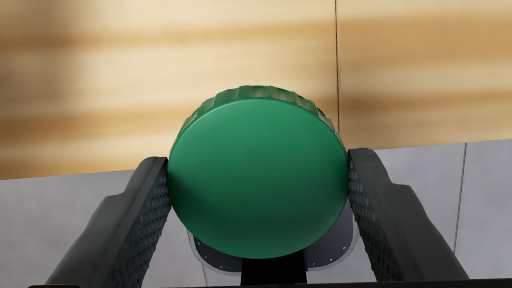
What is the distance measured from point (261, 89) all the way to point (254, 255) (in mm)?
67

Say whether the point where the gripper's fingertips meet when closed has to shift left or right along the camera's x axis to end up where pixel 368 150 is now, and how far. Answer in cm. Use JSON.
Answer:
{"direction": "right", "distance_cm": 4.1}

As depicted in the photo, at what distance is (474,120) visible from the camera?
33.8 centimetres

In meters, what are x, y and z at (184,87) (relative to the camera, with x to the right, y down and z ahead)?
(-0.058, -0.046, 0.334)

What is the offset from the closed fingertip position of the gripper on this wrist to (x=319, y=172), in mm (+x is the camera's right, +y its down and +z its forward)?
(23, -2, -11)

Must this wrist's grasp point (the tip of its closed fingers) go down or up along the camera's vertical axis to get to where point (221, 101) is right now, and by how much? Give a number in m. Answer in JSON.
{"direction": "up", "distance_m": 0.027}

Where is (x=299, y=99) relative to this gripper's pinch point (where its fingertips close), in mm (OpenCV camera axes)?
(15, -29, -10)

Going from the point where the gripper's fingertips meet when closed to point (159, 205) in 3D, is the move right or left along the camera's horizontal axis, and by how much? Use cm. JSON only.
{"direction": "left", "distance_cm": 3.5}

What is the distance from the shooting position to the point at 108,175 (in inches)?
54.18

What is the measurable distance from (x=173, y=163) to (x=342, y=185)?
6.3cm

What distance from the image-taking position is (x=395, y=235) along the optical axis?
10.7cm

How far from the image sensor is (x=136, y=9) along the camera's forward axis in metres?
0.31

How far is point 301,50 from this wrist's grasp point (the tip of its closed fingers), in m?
0.18

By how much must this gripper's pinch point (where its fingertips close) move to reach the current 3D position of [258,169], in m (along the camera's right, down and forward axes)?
(0.000, -0.003, -0.011)

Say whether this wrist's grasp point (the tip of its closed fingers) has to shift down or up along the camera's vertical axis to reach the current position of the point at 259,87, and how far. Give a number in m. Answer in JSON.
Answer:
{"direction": "up", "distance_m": 0.033}

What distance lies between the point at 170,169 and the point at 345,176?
6.5 cm

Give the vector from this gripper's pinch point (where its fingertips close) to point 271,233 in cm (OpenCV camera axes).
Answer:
(0.5, 2.3, 0.0)

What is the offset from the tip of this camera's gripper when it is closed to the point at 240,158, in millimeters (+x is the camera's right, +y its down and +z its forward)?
(-7, -7, -13)

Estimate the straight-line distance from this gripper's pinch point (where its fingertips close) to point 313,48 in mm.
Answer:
182

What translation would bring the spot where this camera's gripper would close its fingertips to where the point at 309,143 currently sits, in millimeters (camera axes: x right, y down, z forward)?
(18, -12, -16)
